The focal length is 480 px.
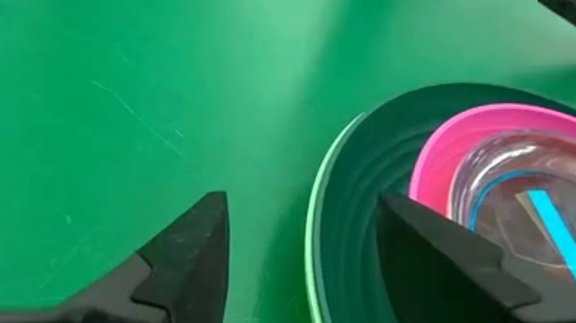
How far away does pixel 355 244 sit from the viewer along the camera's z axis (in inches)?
8.11

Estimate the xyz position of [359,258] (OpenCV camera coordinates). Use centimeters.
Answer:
(2.9, 4.0, 20.3)

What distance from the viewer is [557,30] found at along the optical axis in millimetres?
460

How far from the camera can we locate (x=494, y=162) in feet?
0.810

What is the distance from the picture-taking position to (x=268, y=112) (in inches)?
11.24

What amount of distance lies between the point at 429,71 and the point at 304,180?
0.154 m

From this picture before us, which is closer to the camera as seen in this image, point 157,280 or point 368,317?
point 157,280

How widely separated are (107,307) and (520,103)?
0.924ft

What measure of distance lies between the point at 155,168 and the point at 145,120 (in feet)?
0.103

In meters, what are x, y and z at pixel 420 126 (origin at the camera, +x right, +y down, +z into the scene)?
(0.070, -0.019, 0.261)

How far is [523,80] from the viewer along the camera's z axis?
39.1 centimetres

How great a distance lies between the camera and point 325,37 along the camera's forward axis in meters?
0.346

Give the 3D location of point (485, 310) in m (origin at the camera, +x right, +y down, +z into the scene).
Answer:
(0.026, 0.020, 0.067)

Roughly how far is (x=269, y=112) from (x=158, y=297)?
23.0cm

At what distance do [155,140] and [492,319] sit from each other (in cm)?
21.0

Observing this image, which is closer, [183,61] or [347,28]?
[183,61]

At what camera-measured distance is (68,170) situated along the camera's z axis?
8.80 inches

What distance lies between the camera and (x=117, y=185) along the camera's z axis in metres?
0.227

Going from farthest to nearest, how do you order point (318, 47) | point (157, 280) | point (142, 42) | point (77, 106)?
point (318, 47) > point (142, 42) > point (77, 106) > point (157, 280)

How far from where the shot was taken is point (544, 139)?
0.871ft

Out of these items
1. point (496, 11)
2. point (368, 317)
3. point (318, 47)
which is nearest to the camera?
point (368, 317)

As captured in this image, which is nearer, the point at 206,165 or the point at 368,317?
the point at 368,317

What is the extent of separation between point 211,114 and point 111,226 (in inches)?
3.48
